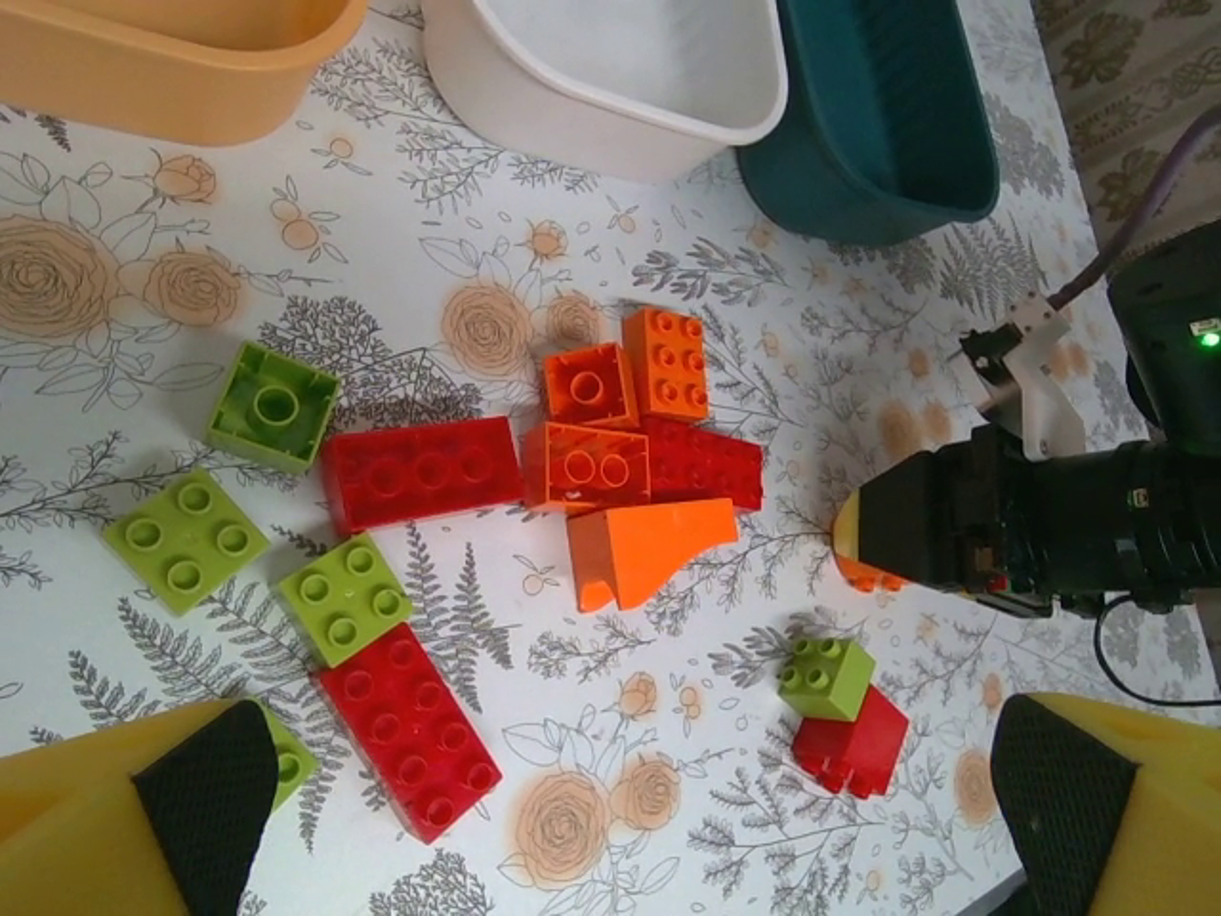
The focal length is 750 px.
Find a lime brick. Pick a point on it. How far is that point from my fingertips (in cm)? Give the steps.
Where the fingertips would meet: pixel (631, 731), depth ≈ 9.4 cm
Lime brick: pixel (187, 535), depth ≈ 21.3 cm
Ahead = object depth − fingertip depth = 21.3 − 9.4 = 11.9 cm
Right of the fingertips ≈ -12.6 cm
Down from the fingertips ≈ -1.2 cm
Distance = √(ahead² + right² + down²) = √(11.9² + (-12.6)² + (-1.2)²) = 17.4 cm
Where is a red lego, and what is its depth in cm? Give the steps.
Location: (388, 691)
Edge pixels: (363, 652), (462, 812)
Size in the image = √((462 − 363)² + (812 − 652)²) = 188 px
Real size ≈ 6.1 cm
Distance = focal length × real size ÷ size in the image = 750 × 6.1 ÷ 188 = 24.3 cm
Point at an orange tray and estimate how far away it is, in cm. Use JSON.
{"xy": [210, 75], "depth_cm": 20.5}
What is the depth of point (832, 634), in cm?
37.4
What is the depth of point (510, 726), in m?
0.274
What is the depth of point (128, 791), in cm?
6.9
